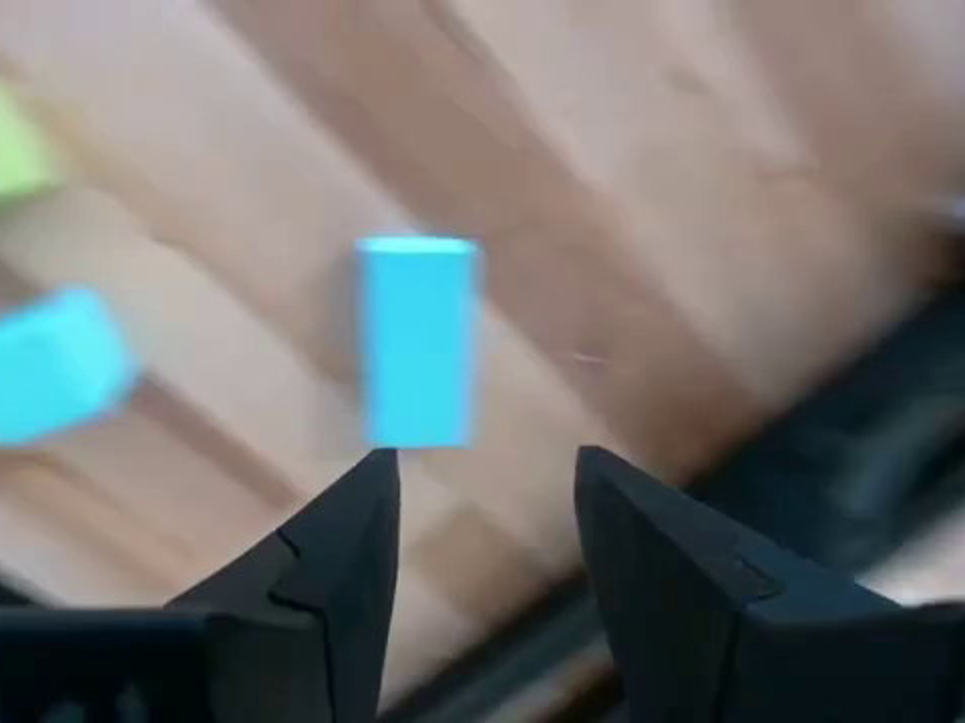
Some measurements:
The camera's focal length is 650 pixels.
Operator: If the teal cube located at (39,370) slid sideways at a constant speed, which way, right or left, would get it out of the photo sooner?
[a] right
[b] left
Robot: [b]
Operator: To get the teal cube located at (39,370) closer to the gripper, should someone slide it left or right in the camera image?
[a] left
[b] right
Robot: [b]
